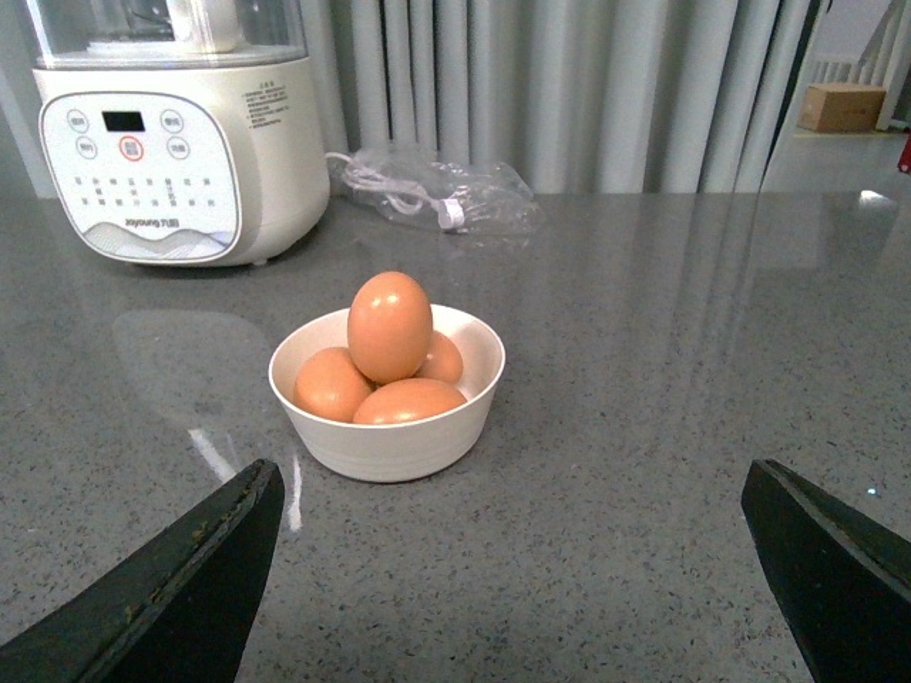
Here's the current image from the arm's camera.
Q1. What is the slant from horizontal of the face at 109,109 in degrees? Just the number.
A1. 90

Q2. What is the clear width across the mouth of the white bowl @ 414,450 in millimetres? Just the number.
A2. 109

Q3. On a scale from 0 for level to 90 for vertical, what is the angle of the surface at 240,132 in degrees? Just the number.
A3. 83

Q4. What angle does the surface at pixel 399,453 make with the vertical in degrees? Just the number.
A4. 16

